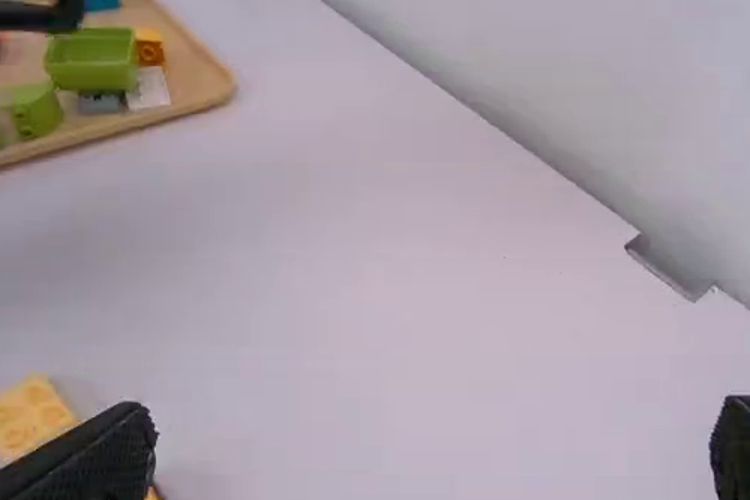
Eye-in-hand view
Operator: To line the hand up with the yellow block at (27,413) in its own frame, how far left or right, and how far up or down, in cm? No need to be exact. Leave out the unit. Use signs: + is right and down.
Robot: (-20, 14)
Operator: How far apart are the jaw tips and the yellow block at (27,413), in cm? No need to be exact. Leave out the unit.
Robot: 28
